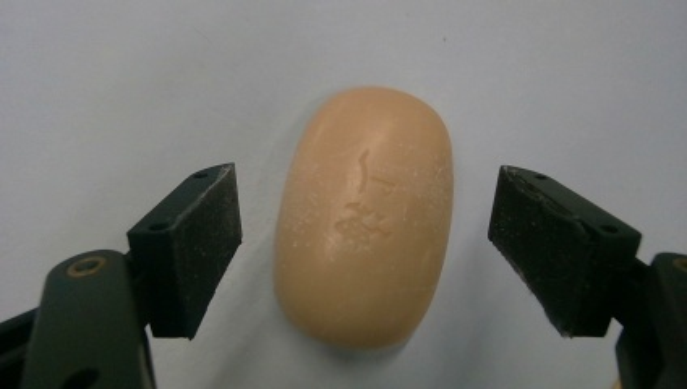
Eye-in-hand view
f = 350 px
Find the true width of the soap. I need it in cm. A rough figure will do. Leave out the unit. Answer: 6
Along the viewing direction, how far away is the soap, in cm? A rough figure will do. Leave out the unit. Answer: 11
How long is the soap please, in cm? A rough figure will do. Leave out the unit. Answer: 9
